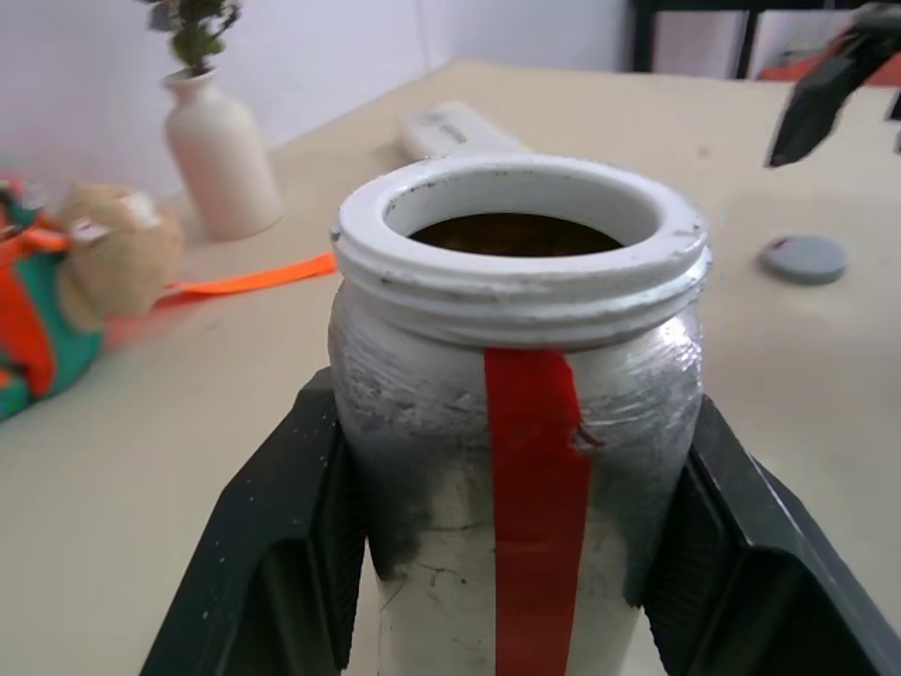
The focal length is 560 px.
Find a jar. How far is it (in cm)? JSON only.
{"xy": [427, 317], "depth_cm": 5.4}
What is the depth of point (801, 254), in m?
0.38
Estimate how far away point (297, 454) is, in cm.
6.6
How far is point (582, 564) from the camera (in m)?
0.06
